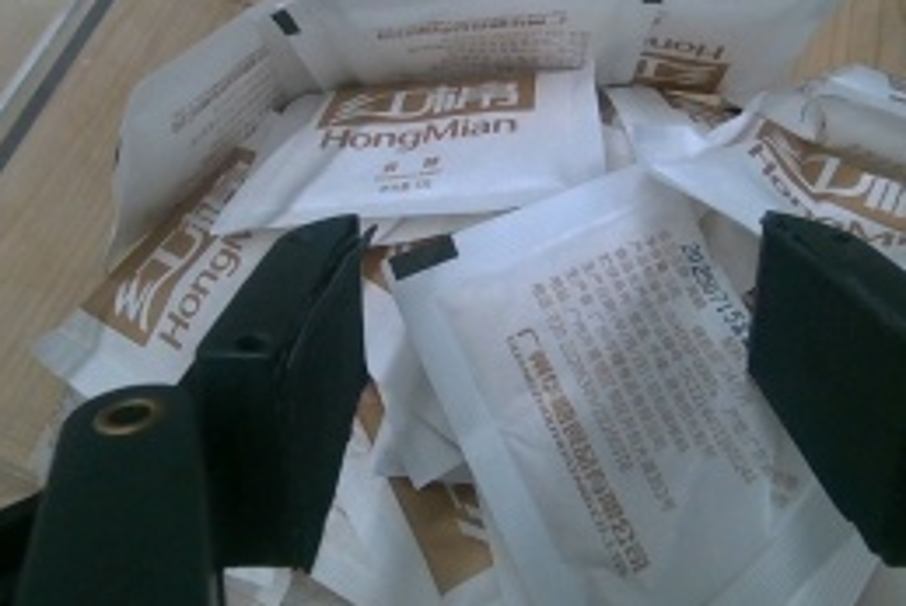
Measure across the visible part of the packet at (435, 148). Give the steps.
Real size ≈ 6.4 cm
Edges: (258, 165), (599, 134)
Size in the image = sqrt((599 - 258)^2 + (165 - 134)^2) = 342 px
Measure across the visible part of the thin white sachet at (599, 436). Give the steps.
Real size ≈ 4.1 cm
Edges: (479, 492), (743, 369)
Size in the image = sqrt((743 - 479)^2 + (492 - 369)^2) = 291 px
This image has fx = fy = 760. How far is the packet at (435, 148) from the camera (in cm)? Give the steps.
Depth = focal length * real size / size in the image = 760 * 6.4 / 342 = 14.2 cm
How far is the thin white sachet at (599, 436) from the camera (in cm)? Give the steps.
Depth = focal length * real size / size in the image = 760 * 4.1 / 291 = 10.7 cm
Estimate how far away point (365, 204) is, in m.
0.13
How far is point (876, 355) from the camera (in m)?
0.07
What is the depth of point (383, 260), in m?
0.13
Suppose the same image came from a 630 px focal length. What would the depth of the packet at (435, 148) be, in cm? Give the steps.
Depth = focal length * real size / size in the image = 630 * 6.4 / 342 = 11.8 cm
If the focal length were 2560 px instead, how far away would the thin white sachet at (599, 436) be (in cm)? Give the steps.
Depth = focal length * real size / size in the image = 2560 * 4.1 / 291 = 36.1 cm
